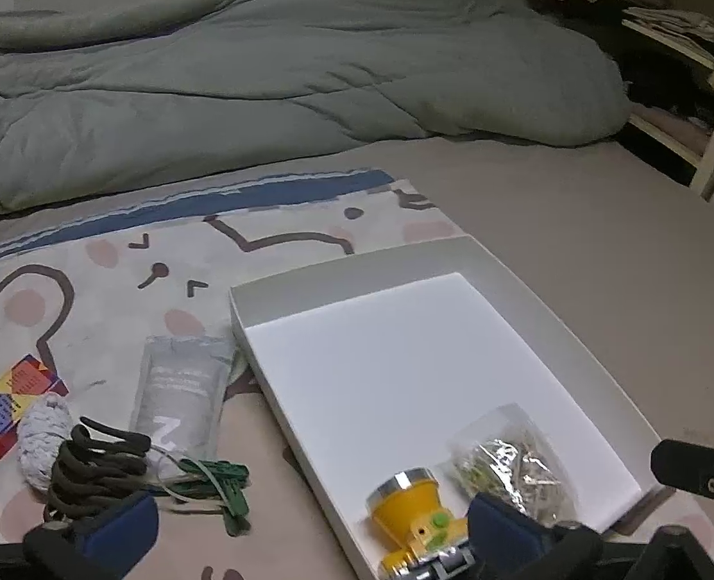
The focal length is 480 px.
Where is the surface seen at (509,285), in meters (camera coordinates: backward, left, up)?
(-0.487, -0.159, 0.009)

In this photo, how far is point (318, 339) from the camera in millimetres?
442

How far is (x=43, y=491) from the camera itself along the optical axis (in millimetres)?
264

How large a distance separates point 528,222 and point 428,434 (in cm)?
46.3

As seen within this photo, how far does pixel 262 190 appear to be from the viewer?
25.14 inches

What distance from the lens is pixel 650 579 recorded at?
6.3 cm

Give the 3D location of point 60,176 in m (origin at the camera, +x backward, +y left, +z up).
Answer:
(-0.570, 0.406, 0.180)

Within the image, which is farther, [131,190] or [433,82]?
[433,82]

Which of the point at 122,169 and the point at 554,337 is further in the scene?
the point at 122,169

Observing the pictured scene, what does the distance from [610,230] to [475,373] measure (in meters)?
0.511

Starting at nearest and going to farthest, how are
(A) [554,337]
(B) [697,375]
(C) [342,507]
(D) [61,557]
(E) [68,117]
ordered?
(D) [61,557] → (C) [342,507] → (A) [554,337] → (B) [697,375] → (E) [68,117]

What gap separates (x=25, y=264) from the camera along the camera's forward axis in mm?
431

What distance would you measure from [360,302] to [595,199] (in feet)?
2.037

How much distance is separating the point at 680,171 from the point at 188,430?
1294mm

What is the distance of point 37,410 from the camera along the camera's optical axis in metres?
0.297

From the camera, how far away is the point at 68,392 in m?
0.352

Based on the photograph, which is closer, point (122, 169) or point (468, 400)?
point (468, 400)

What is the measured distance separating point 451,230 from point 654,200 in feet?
2.227

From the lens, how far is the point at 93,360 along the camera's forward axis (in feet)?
1.250

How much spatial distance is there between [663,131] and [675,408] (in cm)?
99.5

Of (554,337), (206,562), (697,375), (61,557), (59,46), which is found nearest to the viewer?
(61,557)

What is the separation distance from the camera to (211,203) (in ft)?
1.908

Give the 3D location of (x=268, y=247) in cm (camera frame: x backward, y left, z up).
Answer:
(-52.9, 9.8, 4.9)
